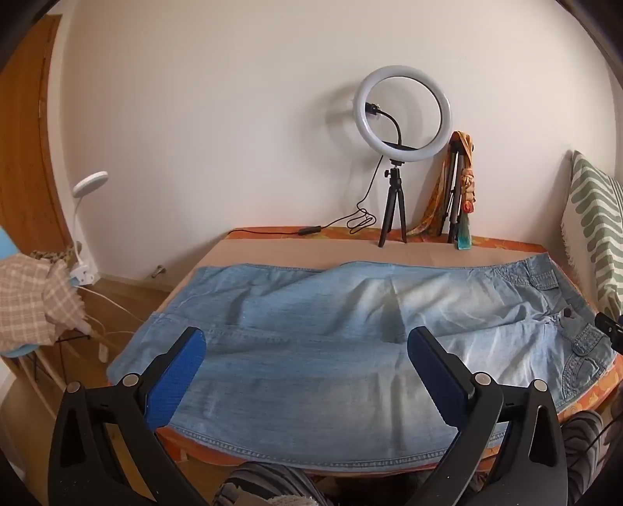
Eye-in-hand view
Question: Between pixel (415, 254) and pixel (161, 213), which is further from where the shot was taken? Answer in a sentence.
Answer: Pixel (161, 213) is further.

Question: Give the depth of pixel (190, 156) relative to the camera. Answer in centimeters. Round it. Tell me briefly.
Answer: Maybe 69 centimetres.

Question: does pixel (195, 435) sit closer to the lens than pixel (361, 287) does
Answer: yep

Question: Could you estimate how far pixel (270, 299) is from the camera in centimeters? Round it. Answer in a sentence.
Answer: I'd estimate 43 centimetres.

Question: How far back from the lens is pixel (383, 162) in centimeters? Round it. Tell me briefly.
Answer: Approximately 61 centimetres.

